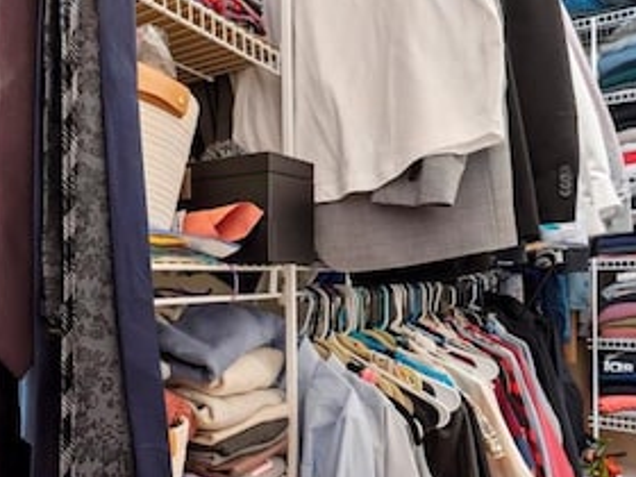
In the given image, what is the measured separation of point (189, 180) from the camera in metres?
0.98

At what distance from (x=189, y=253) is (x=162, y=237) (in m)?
0.06

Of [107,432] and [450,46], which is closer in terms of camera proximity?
[107,432]

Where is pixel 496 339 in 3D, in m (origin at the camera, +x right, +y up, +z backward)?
(0.44, -0.26, -1.70)

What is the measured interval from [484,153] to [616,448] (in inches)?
101

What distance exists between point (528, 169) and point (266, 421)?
60 centimetres

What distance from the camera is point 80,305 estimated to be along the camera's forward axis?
55 centimetres

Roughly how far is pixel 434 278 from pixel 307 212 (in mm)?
694

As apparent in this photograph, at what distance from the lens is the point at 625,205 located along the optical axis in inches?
84.6

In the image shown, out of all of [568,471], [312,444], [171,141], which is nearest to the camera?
[171,141]

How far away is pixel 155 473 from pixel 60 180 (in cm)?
30

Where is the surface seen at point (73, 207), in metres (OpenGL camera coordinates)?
(-0.23, 0.03, -0.56)

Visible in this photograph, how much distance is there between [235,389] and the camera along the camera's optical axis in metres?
0.88

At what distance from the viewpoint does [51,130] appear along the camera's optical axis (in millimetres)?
587

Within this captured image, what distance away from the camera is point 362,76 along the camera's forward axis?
1056 millimetres

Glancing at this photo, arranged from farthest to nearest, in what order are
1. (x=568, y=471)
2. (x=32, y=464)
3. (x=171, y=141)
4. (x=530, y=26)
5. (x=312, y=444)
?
(x=568, y=471), (x=530, y=26), (x=312, y=444), (x=171, y=141), (x=32, y=464)

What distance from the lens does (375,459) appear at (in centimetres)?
100

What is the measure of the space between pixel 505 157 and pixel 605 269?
221 cm

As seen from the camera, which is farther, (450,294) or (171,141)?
(450,294)

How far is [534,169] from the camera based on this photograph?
3.90 ft

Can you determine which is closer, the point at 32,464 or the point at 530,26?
the point at 32,464

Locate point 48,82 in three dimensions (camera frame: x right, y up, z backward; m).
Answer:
(-0.26, 0.15, -0.59)

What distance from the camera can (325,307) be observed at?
3.94 ft
